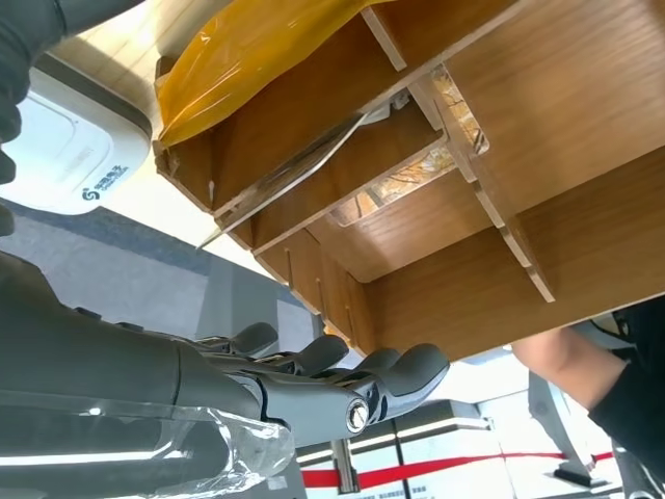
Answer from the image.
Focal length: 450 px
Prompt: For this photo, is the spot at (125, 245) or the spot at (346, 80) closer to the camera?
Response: the spot at (346, 80)

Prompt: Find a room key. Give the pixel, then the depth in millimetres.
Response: I don't see the room key anywhere in the frame.

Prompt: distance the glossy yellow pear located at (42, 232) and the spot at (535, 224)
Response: I can't find the glossy yellow pear in this picture.

